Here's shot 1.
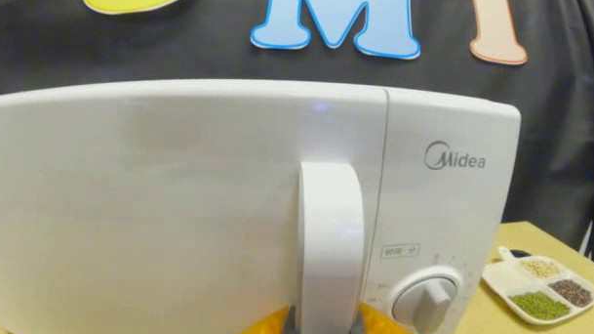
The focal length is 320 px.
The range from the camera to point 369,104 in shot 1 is 12.1 centimeters.
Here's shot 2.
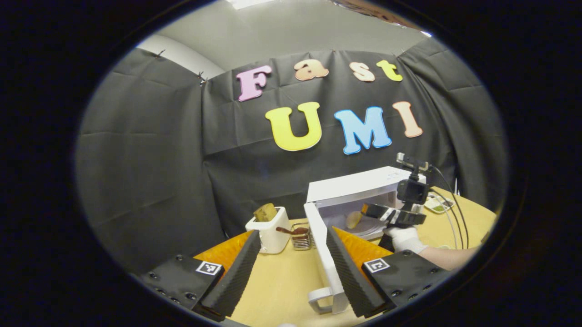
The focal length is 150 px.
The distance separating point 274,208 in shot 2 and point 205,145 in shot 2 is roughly 65.6 centimeters.
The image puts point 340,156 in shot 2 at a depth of 83.1 centimeters.
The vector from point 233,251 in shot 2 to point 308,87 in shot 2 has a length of 107.6 centimeters.
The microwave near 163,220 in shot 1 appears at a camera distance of 12.8 centimeters.
